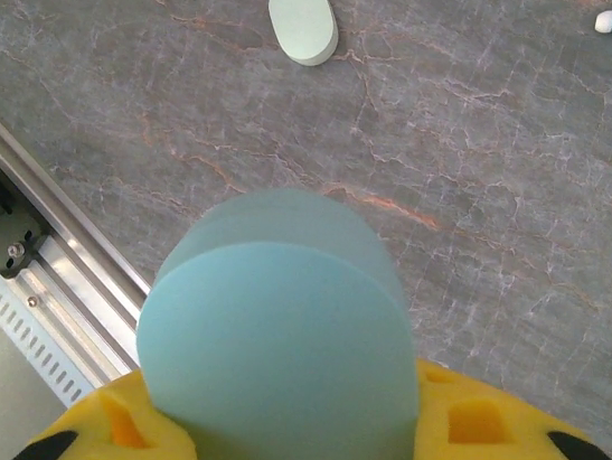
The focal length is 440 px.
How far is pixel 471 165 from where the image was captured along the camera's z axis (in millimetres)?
288

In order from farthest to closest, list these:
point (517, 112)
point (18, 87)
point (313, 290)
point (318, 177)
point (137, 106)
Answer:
1. point (18, 87)
2. point (137, 106)
3. point (318, 177)
4. point (517, 112)
5. point (313, 290)

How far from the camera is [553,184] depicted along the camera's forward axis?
275 mm

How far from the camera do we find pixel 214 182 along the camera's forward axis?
13.57 inches

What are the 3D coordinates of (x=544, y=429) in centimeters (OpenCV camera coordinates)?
(3.4, 2.9, 6.3)

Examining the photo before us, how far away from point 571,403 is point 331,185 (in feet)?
0.70

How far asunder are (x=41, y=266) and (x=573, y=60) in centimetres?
45.6

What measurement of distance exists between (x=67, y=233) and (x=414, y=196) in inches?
11.97

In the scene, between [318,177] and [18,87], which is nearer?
[318,177]

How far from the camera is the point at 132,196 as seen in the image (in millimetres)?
368

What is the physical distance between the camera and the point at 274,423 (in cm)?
6.9

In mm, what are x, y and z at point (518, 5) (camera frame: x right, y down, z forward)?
(135, -143, 271)

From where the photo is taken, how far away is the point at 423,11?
28.8 centimetres

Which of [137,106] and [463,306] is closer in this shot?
[463,306]

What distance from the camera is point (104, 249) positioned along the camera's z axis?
381 millimetres

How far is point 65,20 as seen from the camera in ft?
1.23

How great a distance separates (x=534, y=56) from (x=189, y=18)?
0.25 meters

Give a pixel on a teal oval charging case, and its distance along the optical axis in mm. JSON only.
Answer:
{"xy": [282, 335], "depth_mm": 58}
